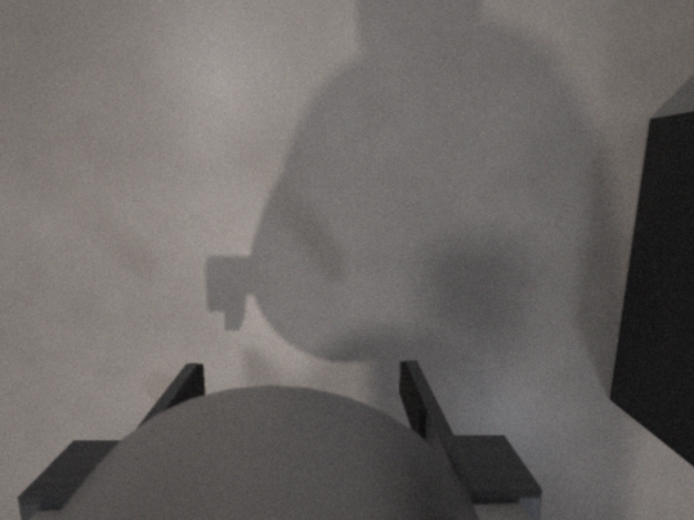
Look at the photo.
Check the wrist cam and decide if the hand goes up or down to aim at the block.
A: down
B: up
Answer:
B
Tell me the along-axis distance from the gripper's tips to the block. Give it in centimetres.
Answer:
0.7 cm.
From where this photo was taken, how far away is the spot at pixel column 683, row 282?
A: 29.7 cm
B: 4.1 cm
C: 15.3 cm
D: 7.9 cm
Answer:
C
